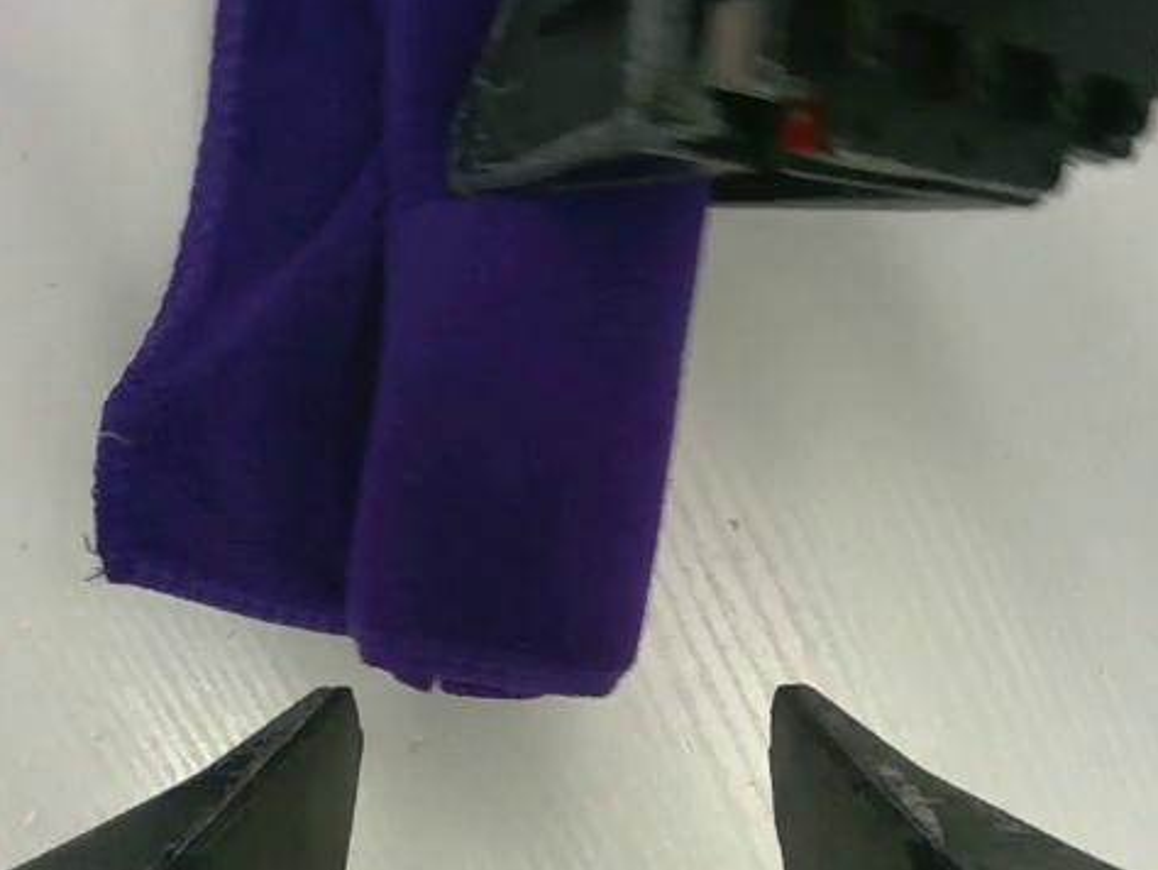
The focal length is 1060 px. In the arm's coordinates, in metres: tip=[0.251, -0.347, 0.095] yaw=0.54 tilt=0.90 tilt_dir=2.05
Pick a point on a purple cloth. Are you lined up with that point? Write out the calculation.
Purple cloth: at (477, 541)
Where the gripper would land, going straight down: (544, 685)
Offset right in the image ≈ -0.012 m
Offset up in the image ≈ 0.027 m
Image right, in the arm's axes = (cos(yaw), sin(yaw)) = (cos(0.54), sin(0.54)) = (0.858, 0.514)
Image up, in the arm's axes = (-sin(yaw), cos(yaw)) = (-0.514, 0.858)
Move = offset right × image right + offset up × image up = -0.012 × (0.858, 0.514) + 0.027 × (-0.514, 0.858) = (-0.024, 0.017) m
New position = tip + move = (0.251, -0.347) + (-0.024, 0.017) = (0.227, -0.330) m
Distance to move = √((-0.024)² + 0.017²) = 0.029 m
Lined up (within 0.02 m)? 0.029 ≥ 0.02, so no
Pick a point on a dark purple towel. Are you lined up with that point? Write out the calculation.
Dark purple towel: at (541, 284)
Where the gripper would land, going straight down: (544, 685)
Offset right in the image ≈ 0.000 m
Offset up in the image ≈ 0.072 m
Image right, in the arm's axes = (cos(yaw), sin(yaw)) = (cos(0.54), sin(0.54)) = (0.858, 0.514)
Image up, in the arm's axes = (-sin(yaw), cos(yaw)) = (-0.514, 0.858)
Move = offset right × image right + offset up × image up = 0.000 × (0.858, 0.514) + 0.072 × (-0.514, 0.858) = (-0.037, 0.062) m
New position = tip + move = (0.251, -0.347) + (-0.037, 0.062) = (0.214, -0.285) m
Distance to move = √((-0.037)² + 0.062²) = 0.072 m
Lined up (within 0.02 m)? 0.072 ≥ 0.02, so no
